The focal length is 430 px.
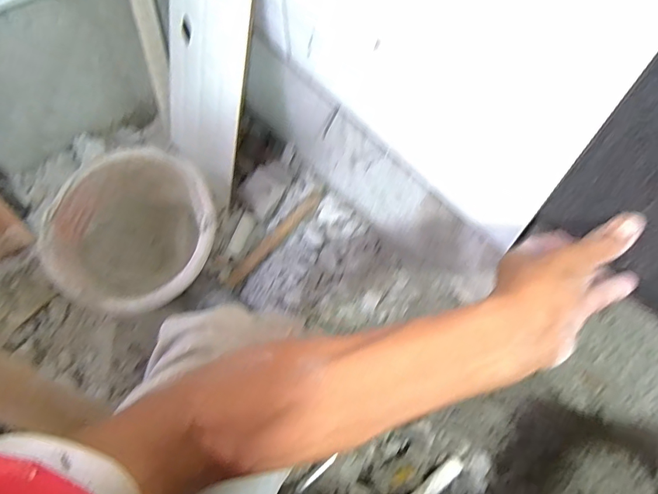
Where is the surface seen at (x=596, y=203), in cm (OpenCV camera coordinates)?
(20.8, -3.4, 34.3)

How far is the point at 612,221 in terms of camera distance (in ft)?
1.089

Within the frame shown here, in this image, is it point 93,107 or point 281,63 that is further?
point 93,107

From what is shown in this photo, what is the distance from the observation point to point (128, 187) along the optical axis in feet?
2.392

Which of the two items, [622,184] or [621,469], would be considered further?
[621,469]

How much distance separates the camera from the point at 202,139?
824mm

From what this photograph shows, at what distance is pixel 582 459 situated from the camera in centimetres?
65.8

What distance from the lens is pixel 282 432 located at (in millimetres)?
269

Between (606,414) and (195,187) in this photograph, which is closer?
(606,414)

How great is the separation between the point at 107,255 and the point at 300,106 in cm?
40.9

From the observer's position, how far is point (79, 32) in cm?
84.1

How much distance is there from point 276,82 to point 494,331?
61.0 centimetres

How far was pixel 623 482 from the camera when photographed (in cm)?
64.4

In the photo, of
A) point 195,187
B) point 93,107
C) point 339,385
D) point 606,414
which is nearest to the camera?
point 339,385

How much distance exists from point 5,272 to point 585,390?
95.6cm

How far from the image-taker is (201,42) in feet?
2.375

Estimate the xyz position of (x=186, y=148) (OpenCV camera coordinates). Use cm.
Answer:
(-29.8, -20.6, 90.1)

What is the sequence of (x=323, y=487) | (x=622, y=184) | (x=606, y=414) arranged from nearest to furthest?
(x=622, y=184), (x=606, y=414), (x=323, y=487)

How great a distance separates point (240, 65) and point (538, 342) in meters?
0.562

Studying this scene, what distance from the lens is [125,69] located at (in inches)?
37.19

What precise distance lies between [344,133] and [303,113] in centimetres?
12.5

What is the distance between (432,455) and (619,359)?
28.5 centimetres

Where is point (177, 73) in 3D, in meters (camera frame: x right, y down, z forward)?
(-0.294, -0.334, 0.838)
